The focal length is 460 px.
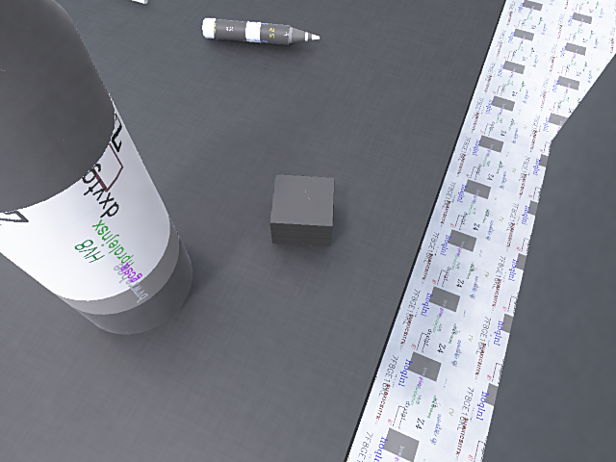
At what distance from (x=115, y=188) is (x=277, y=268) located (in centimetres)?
14.7

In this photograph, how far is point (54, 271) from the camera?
0.21 meters

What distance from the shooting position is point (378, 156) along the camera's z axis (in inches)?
14.39

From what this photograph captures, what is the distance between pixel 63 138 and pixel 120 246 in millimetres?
71

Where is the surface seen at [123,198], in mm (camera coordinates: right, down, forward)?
(-80, -14, 198)

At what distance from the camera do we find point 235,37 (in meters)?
0.42

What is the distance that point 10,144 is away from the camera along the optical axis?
14.1cm

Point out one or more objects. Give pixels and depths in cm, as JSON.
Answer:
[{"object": "marker", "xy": [254, 32], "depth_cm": 41.5}]

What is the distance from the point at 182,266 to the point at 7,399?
129 millimetres

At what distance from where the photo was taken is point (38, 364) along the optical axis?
0.28 metres

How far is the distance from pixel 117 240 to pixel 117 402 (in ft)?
0.40

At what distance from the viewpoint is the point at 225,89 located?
1.307ft

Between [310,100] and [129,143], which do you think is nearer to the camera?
[129,143]

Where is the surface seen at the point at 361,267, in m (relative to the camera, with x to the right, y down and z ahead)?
(0.037, 0.025, 0.319)

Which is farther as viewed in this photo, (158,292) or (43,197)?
(158,292)

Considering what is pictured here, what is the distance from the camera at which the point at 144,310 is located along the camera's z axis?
0.886 ft

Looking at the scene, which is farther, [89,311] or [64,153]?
[89,311]

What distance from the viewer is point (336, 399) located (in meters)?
0.28
